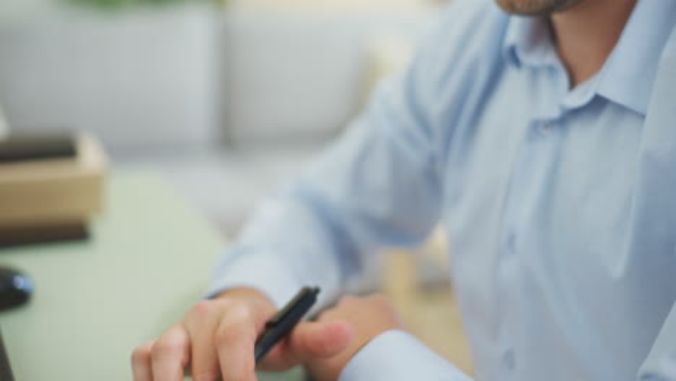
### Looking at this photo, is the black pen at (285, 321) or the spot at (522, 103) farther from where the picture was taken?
spot at (522, 103)

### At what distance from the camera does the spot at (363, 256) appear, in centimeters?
160.0

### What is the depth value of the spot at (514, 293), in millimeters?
1328

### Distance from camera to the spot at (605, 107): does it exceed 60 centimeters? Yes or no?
Yes.

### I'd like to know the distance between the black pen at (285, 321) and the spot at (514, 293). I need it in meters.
0.282

